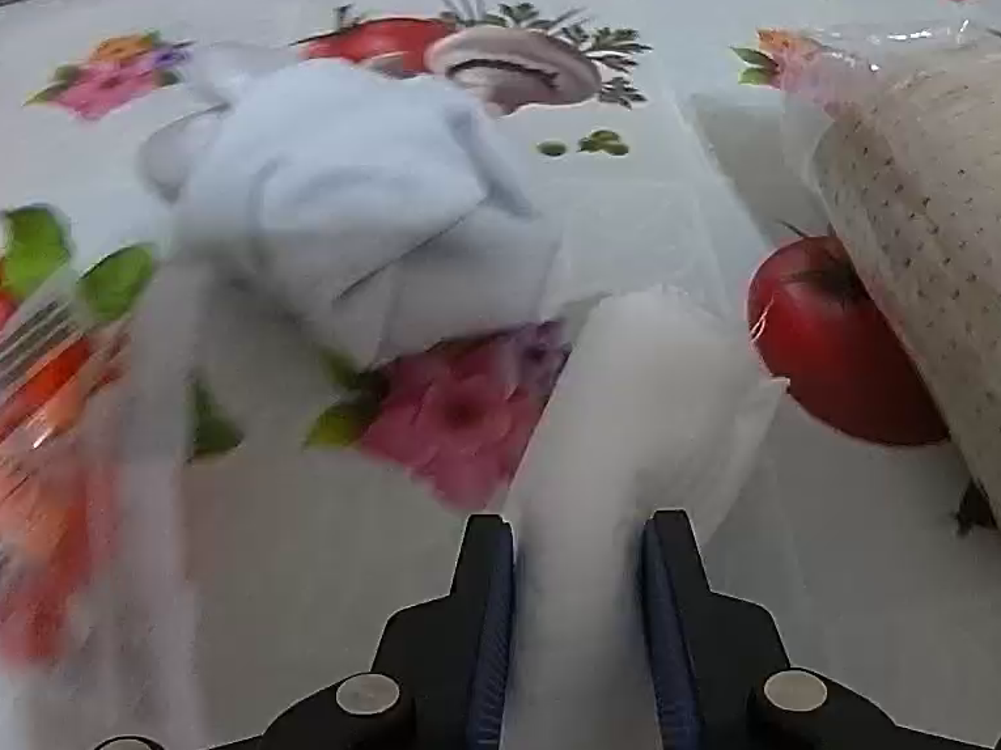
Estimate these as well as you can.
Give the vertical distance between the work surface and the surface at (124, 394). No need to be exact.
Its height is 32 millimetres.
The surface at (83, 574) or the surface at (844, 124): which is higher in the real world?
The surface at (844, 124) is higher.
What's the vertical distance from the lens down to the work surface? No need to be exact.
The camera is at 142 millimetres.
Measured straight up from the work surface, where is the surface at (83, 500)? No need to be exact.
Its height is 26 millimetres.
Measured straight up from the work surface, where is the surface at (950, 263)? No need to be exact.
Its height is 42 millimetres.
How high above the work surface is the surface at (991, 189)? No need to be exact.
Its height is 56 millimetres.
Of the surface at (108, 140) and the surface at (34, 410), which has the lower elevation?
The surface at (108, 140) is lower.
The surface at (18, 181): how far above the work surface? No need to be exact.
It's 0 millimetres up.
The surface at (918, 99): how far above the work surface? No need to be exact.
It's 58 millimetres up.
